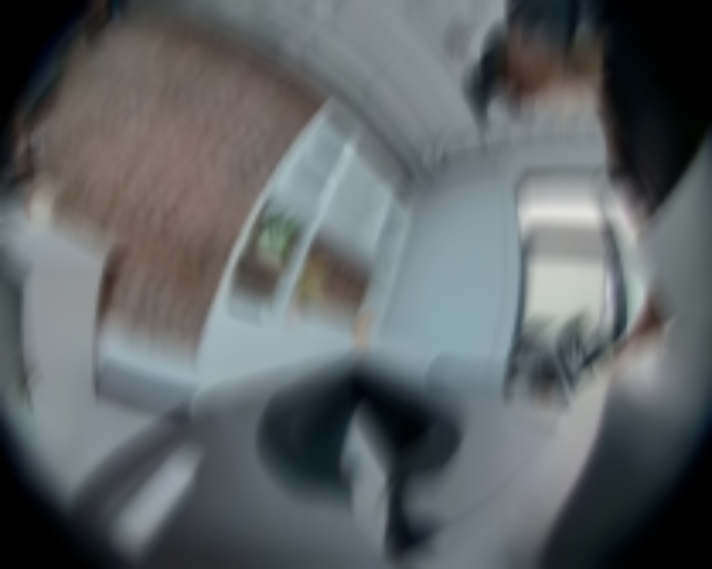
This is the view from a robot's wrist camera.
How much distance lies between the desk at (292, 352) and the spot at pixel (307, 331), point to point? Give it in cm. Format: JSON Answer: {"value_cm": 27.8}
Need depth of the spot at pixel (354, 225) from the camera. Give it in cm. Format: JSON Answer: {"value_cm": 127.3}
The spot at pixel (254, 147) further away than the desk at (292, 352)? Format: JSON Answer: {"value": true}
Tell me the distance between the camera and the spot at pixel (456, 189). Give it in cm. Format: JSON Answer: {"value_cm": 148.3}
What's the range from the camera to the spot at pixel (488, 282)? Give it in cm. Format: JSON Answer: {"value_cm": 104.0}
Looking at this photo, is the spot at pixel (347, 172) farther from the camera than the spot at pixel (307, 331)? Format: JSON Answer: {"value": true}
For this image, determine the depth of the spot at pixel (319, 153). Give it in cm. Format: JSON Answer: {"value_cm": 74.7}
